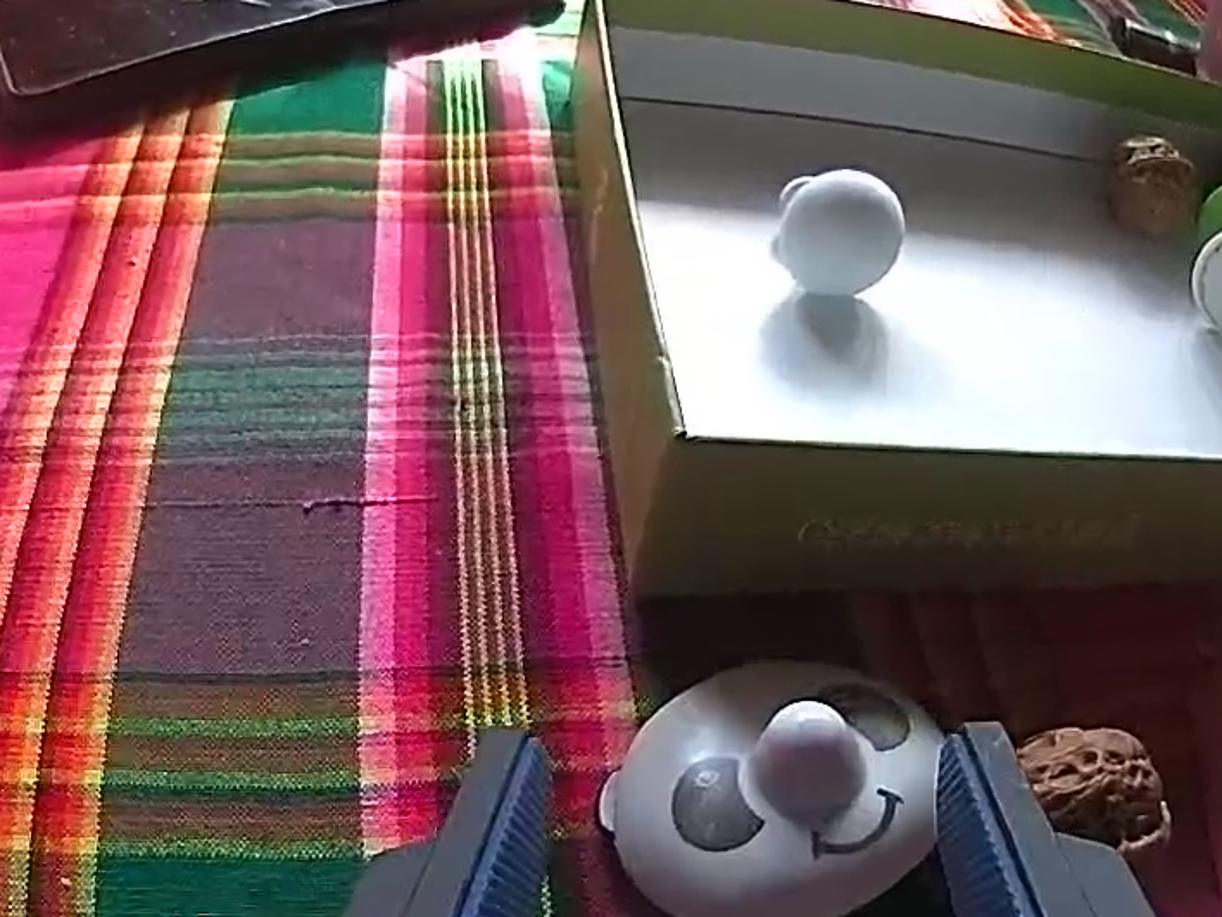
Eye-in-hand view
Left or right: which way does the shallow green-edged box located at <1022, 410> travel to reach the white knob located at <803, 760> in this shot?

left

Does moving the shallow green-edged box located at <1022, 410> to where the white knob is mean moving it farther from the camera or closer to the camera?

closer

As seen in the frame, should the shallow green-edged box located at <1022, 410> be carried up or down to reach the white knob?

down

